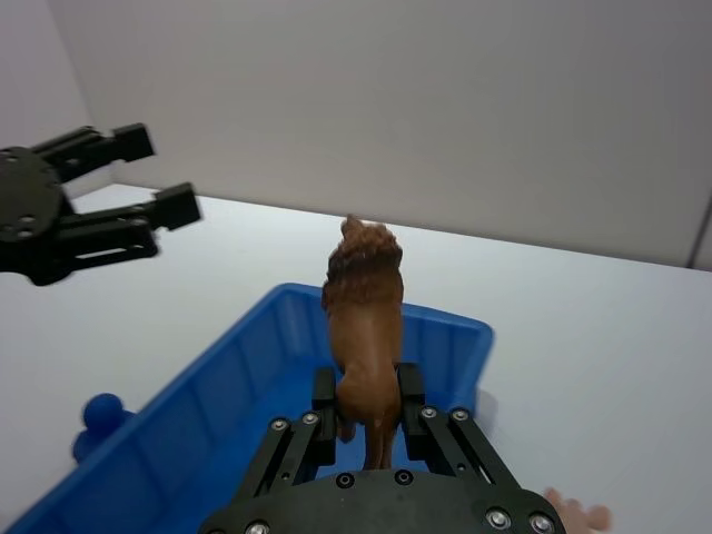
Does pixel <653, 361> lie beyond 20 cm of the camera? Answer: Yep
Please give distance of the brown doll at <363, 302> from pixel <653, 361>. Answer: Just about 31.1 cm.
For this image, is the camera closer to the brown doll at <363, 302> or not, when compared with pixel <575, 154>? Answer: Yep
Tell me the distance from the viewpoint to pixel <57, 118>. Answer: It's roughly 74.4 cm from the lens.
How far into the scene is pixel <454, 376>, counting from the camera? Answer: Roughly 32.4 cm.
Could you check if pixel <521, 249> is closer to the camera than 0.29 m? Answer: Nope
